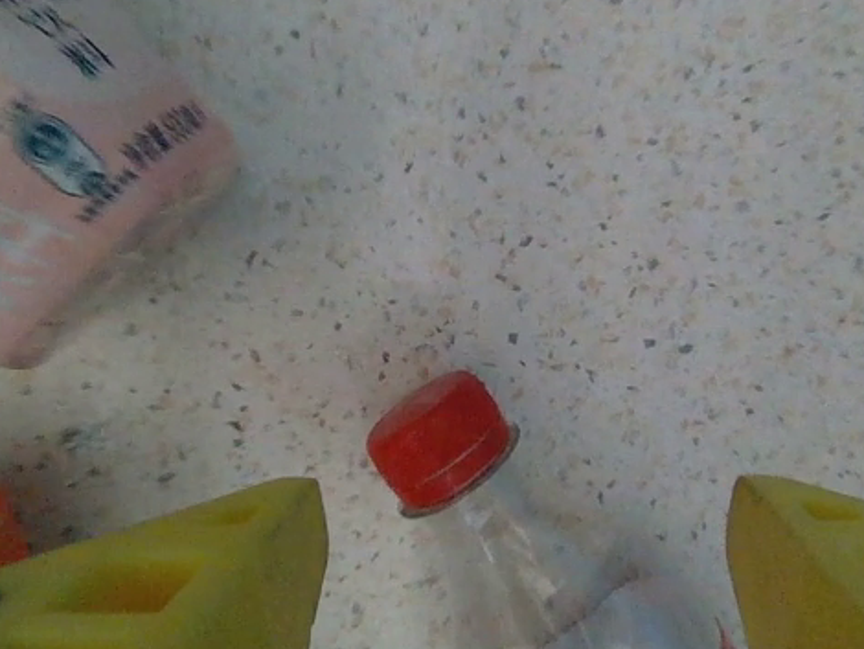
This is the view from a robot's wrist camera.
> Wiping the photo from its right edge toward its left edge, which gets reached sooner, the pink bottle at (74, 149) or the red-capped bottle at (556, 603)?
the red-capped bottle
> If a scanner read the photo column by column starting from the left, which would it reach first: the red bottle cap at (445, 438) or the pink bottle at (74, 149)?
the pink bottle
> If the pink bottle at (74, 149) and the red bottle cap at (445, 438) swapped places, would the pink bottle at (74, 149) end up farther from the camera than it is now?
yes
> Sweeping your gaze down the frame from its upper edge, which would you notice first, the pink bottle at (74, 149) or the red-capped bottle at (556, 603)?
the pink bottle
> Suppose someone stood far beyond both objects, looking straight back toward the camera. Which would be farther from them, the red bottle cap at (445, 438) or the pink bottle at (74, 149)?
the pink bottle
